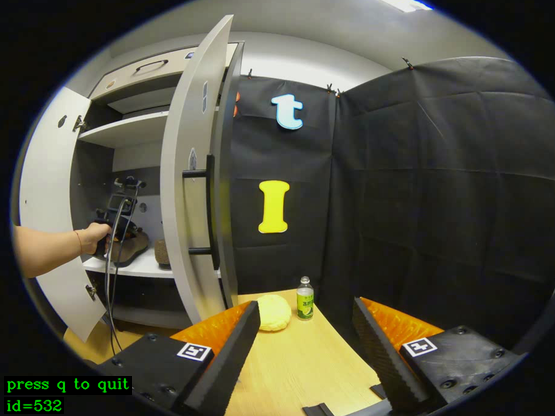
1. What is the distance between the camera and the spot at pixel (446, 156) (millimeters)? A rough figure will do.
The z-distance from the camera to the spot at pixel (446, 156) is 484 mm.
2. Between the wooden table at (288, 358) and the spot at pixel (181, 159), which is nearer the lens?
For the spot at pixel (181, 159) versus the wooden table at (288, 358), closer to the camera is the spot at pixel (181, 159).
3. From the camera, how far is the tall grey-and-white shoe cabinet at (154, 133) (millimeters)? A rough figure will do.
The tall grey-and-white shoe cabinet at (154, 133) sits 515 mm from the camera.
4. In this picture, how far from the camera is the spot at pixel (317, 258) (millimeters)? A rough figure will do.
The depth of the spot at pixel (317, 258) is 1273 mm.
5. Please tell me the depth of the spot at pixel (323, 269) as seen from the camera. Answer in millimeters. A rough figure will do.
From the viewpoint of this photo, the spot at pixel (323, 269) is 1296 mm away.
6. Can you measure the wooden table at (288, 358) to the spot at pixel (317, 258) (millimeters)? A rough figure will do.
As the crow flies, the wooden table at (288, 358) to the spot at pixel (317, 258) is 863 mm.
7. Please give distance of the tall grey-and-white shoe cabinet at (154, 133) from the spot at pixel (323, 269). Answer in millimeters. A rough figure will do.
From the tall grey-and-white shoe cabinet at (154, 133) to the spot at pixel (323, 269) it is 1331 mm.
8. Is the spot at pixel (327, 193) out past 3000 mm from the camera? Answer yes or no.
no
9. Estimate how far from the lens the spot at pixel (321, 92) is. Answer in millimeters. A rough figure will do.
From where the picture was taken, the spot at pixel (321, 92) is about 1144 mm away.
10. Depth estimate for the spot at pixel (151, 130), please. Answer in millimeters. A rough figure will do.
The camera is separated from the spot at pixel (151, 130) by 477 mm.
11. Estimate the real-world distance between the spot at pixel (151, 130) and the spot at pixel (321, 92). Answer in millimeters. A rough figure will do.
The Euclidean distance from the spot at pixel (151, 130) to the spot at pixel (321, 92) measures 1172 mm.
